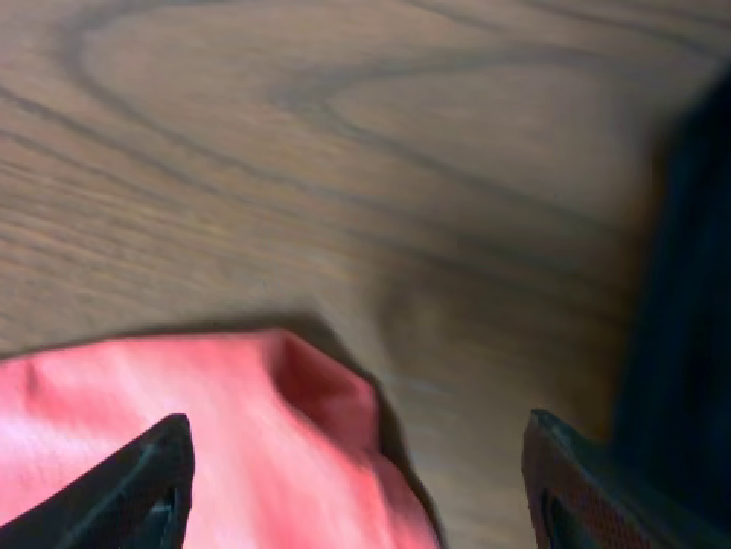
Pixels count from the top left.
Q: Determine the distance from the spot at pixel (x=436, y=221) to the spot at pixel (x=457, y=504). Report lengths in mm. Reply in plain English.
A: Measured in 3D, the distance from the spot at pixel (x=436, y=221) to the spot at pixel (x=457, y=504) is 93 millimetres.
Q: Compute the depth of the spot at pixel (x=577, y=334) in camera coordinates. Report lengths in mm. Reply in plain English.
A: The spot at pixel (x=577, y=334) appears at a camera distance of 164 millimetres.
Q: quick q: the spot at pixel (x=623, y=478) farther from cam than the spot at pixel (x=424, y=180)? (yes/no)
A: no
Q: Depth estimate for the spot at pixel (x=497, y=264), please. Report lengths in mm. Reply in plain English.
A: The range from the camera to the spot at pixel (x=497, y=264) is 170 millimetres.
